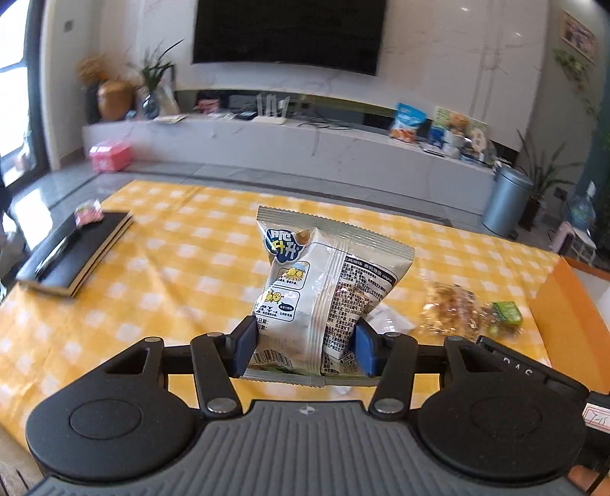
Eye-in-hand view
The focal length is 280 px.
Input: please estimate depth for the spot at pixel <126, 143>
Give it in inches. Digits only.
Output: 64.8
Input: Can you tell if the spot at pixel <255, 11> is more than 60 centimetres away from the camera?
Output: yes
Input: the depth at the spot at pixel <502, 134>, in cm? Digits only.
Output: 146.9
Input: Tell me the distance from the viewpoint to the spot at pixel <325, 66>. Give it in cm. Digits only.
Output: 138.4
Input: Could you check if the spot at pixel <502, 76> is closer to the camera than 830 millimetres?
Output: no
